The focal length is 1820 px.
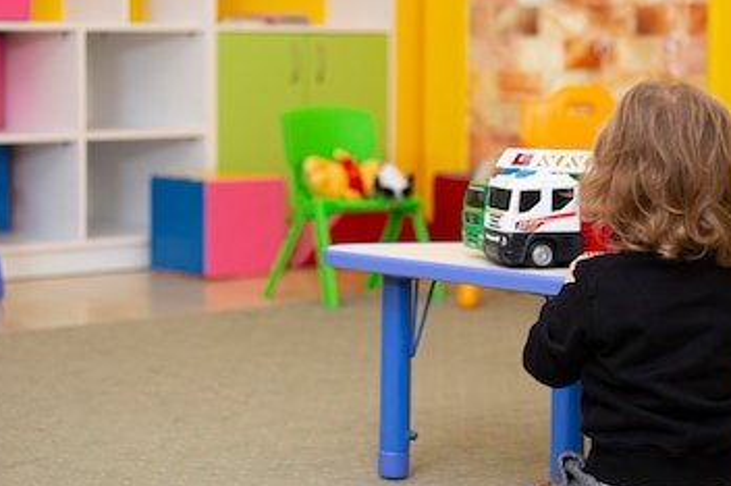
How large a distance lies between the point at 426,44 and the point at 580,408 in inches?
171

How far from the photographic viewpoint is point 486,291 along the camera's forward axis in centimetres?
606

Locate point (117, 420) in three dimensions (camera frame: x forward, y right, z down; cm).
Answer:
(404, -55, 39)

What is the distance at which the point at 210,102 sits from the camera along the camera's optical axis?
660 cm

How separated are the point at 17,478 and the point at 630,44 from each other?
11.7ft

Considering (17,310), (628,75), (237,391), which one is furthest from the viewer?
(628,75)

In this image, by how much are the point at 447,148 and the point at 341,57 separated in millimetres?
582

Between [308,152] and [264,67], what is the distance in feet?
2.72

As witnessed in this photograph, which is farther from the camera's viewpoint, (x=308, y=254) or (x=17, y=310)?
(x=308, y=254)

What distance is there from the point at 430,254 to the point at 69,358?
161 cm

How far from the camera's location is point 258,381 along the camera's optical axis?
450 cm

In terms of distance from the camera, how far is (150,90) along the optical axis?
677 centimetres

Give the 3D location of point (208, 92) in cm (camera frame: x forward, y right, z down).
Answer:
(659, -57, -54)

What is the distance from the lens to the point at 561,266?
3.27 meters

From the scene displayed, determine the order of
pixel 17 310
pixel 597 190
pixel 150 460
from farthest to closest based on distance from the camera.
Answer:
pixel 17 310
pixel 150 460
pixel 597 190

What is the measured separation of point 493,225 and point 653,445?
66 cm

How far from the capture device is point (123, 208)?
6.85m

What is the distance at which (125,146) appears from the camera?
6.87 metres

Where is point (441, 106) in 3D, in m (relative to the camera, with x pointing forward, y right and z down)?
(7.21, 0.30, -0.54)

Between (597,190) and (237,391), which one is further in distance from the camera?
(237,391)

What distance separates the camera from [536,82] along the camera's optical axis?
6839mm

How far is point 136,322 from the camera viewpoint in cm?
533

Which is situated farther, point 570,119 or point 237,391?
point 570,119
